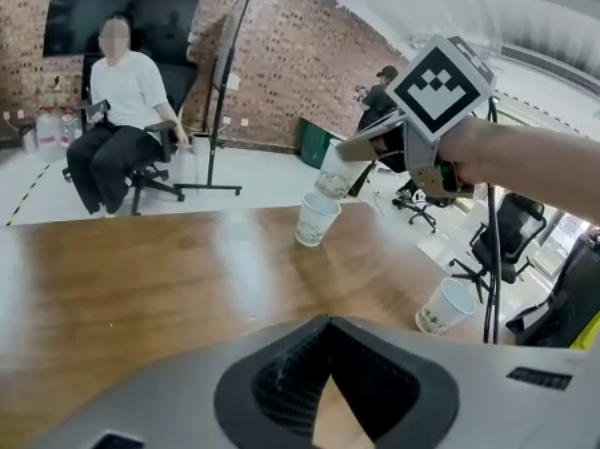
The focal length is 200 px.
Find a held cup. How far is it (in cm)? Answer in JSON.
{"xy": [335, 175], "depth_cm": 29.4}
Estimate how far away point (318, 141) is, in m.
2.728
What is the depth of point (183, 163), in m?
1.768
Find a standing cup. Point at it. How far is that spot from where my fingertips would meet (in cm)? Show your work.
Where the fingertips would meet: pixel (344, 304), depth ≈ 11.0 cm
Standing cup: pixel (312, 220), depth ≈ 36.1 cm
Ahead = object depth - fingertip depth = 36.1 - 11.0 = 25.1 cm
Right of the fingertips ≈ -4.0 cm
Down from the fingertips ≈ -3.8 cm
Straight-line distance = √(ahead² + right² + down²) = √(25.1² + (-4.0)² + (-3.8)²) = 25.7 cm
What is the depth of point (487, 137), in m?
0.145
